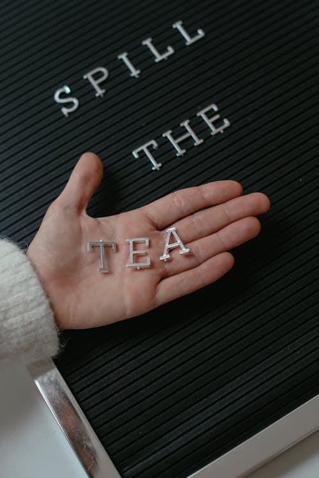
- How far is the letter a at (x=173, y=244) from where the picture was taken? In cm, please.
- Maybe 54.0 cm.
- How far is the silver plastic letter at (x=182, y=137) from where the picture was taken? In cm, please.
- Maybe 58.1 cm.
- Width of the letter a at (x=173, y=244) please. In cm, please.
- 2.5 cm wide.
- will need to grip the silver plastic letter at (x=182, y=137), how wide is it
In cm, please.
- roughly 2.3 cm
